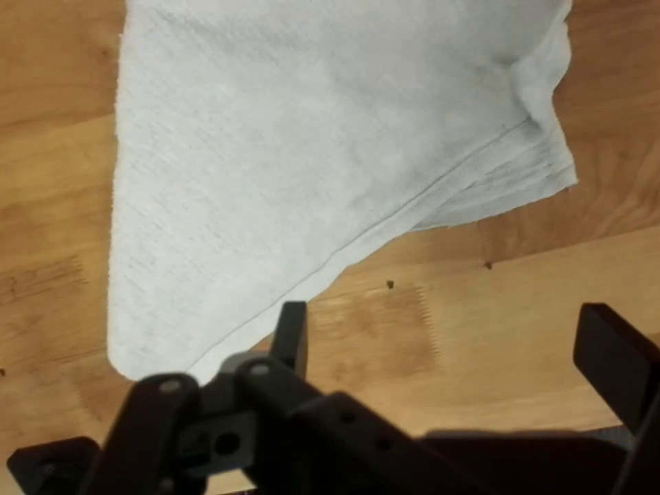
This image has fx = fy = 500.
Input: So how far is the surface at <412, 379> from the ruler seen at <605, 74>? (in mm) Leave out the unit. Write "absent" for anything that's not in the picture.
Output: absent
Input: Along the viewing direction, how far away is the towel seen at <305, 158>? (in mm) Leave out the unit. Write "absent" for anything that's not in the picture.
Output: 306
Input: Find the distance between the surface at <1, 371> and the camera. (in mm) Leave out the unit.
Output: 386
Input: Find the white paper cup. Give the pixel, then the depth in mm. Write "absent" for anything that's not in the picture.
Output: absent
